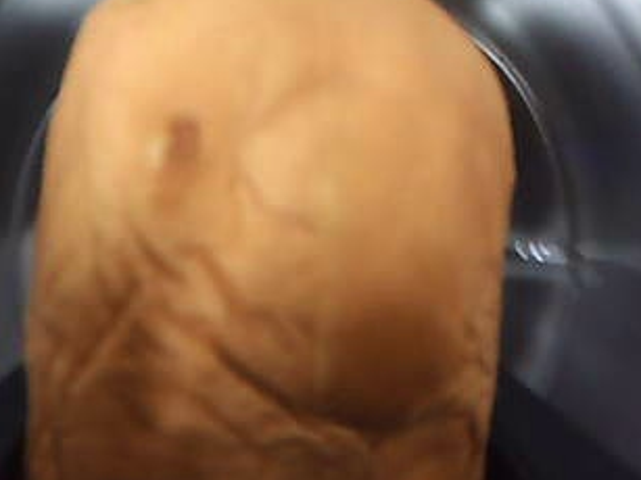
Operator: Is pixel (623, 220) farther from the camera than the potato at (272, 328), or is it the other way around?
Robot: pixel (623, 220)
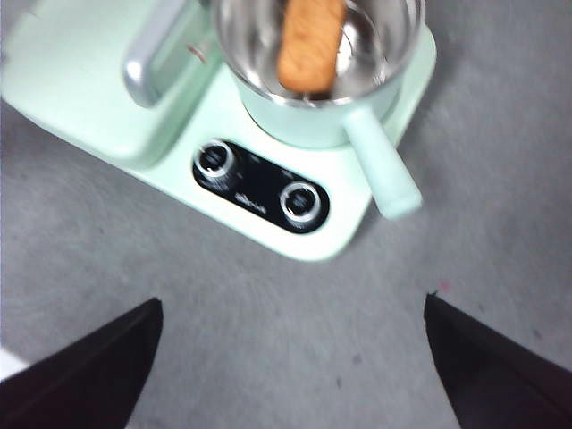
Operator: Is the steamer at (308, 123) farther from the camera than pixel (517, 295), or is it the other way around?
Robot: pixel (517, 295)
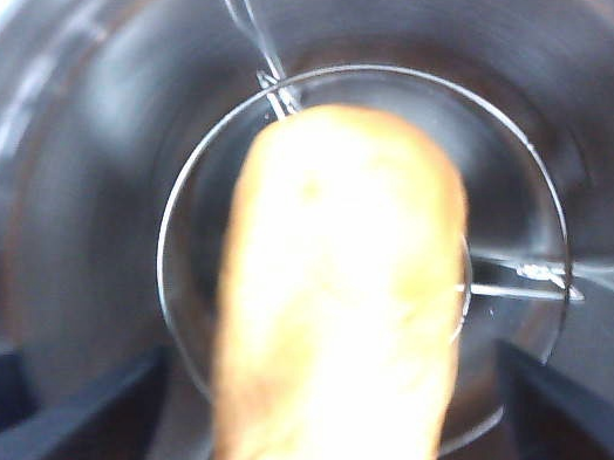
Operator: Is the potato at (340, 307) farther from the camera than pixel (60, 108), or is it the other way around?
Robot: pixel (60, 108)
